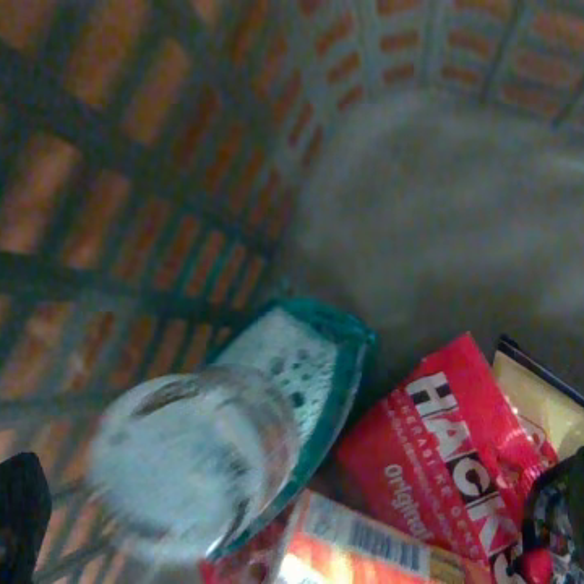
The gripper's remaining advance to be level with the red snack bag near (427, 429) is 0.112 m.
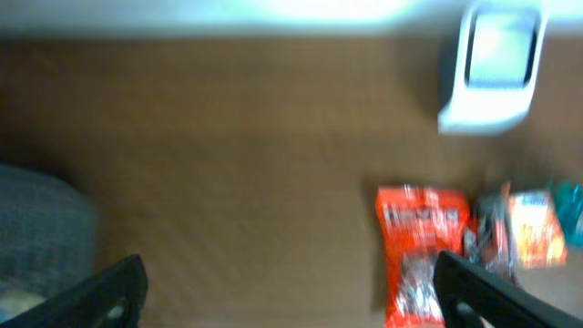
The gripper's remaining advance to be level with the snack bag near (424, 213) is 0.226 m.
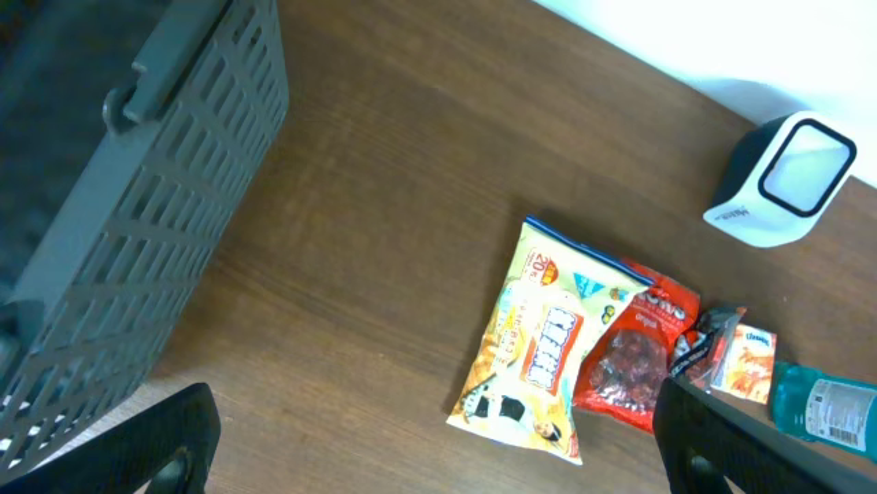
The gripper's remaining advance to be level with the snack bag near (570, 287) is 0.302 m.
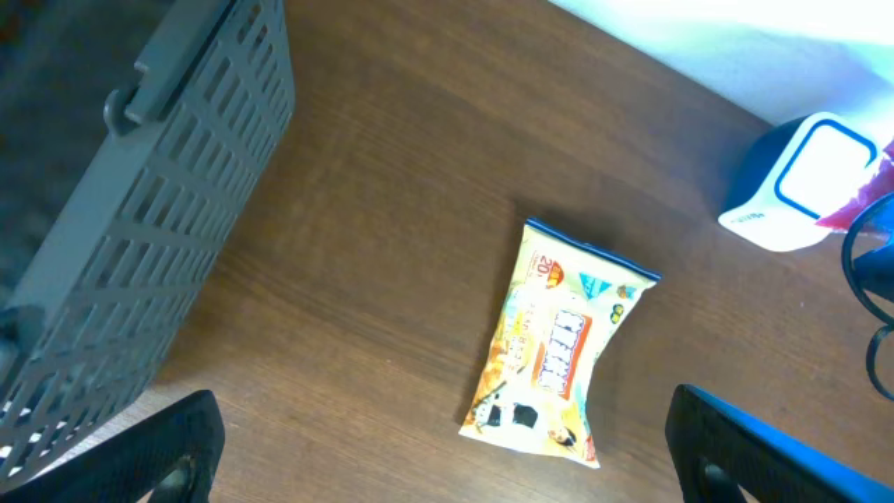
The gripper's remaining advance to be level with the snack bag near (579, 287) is 0.304 m.
